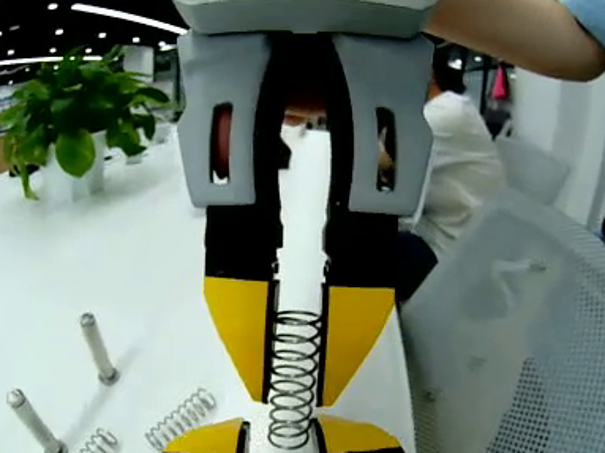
the depth at the surface at (13, 199)? -> 56.8 cm.
the depth at the surface at (157, 239)? -> 42.9 cm.
the depth at the surface at (387, 335)? -> 28.6 cm.
the depth at the surface at (263, 359)? -> 10.3 cm.
the depth at the surface at (75, 270)? -> 33.3 cm.
the depth at the surface at (251, 87)? -> 10.2 cm.
